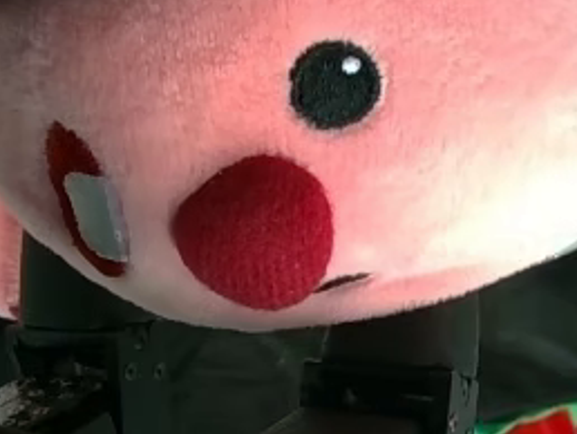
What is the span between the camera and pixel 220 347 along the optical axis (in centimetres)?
84.6

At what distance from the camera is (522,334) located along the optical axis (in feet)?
3.171

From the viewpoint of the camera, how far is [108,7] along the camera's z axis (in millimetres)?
90

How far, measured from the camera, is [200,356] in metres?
0.838

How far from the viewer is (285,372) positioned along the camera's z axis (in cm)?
85.8

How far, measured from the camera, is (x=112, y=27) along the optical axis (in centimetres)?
9.0

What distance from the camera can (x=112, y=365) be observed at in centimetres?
12.7

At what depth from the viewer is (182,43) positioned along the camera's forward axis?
89mm

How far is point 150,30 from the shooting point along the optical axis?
0.292ft
